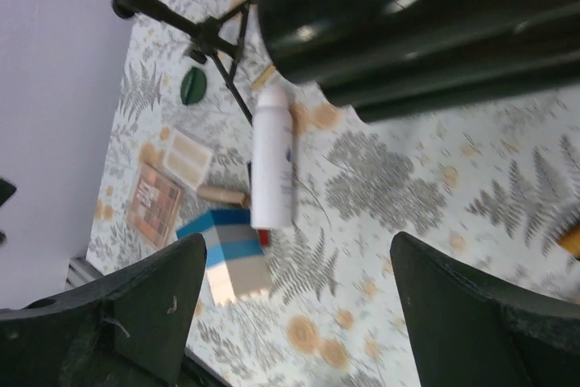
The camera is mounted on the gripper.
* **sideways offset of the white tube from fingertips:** left by 0.028 m
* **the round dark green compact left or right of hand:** left
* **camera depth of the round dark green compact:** 0.480 m
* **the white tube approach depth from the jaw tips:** 0.180 m
